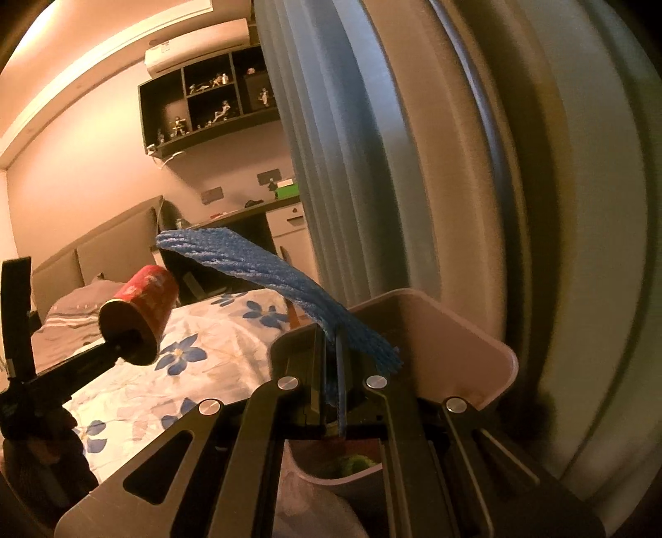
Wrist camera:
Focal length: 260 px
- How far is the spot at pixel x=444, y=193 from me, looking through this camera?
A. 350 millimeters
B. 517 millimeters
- A
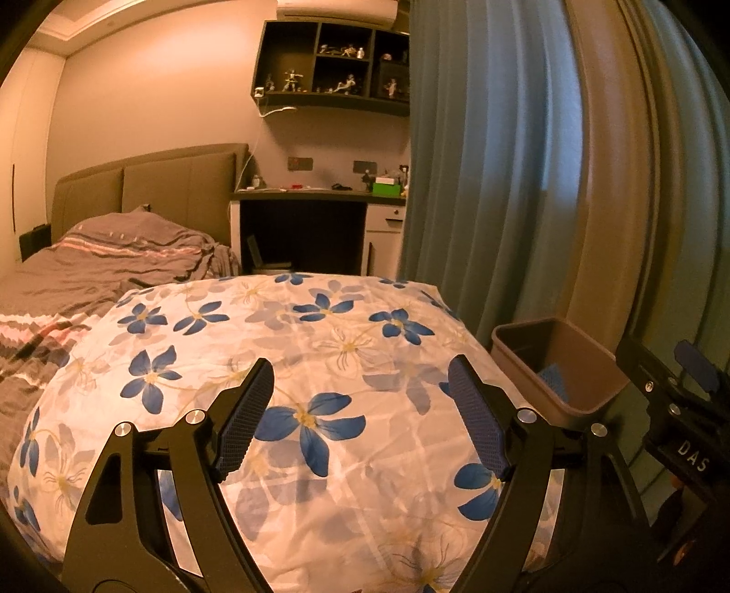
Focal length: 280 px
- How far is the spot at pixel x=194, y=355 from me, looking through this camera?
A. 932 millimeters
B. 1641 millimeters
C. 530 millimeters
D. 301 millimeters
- D
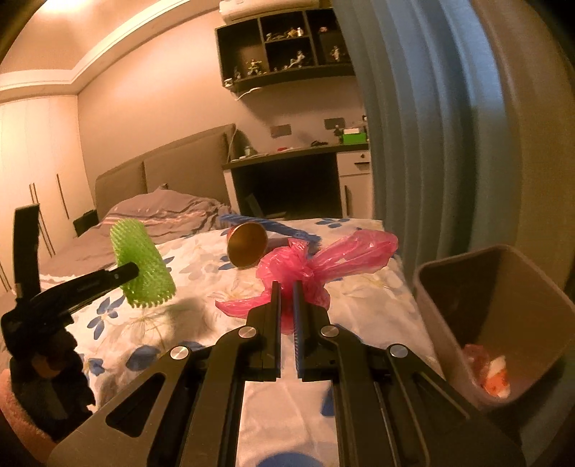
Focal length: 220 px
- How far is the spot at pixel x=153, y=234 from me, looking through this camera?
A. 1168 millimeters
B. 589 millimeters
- A
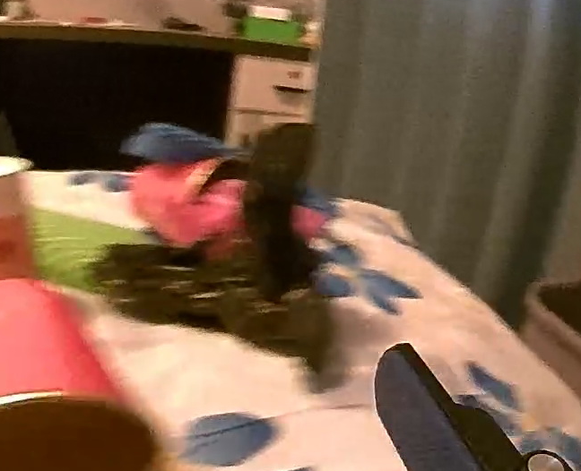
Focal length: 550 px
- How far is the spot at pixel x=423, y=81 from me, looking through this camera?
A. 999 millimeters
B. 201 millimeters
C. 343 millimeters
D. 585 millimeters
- A
